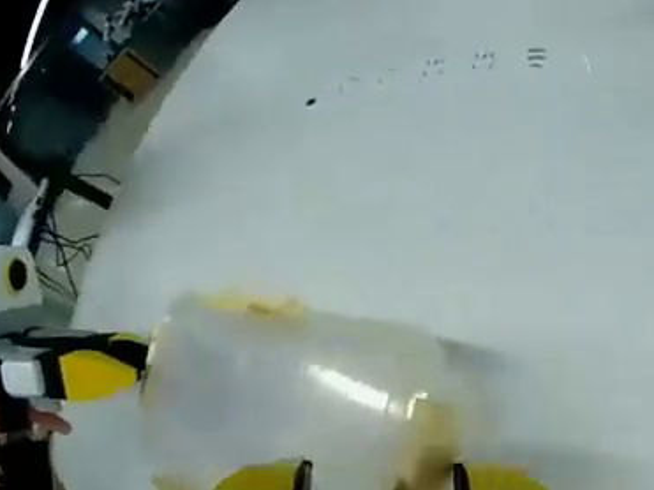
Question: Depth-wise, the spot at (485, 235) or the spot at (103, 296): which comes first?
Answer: The spot at (485, 235).

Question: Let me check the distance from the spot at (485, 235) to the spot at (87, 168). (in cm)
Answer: Approx. 519.5 cm.

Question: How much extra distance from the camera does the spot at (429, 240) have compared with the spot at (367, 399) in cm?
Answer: Approx. 10.0 cm.

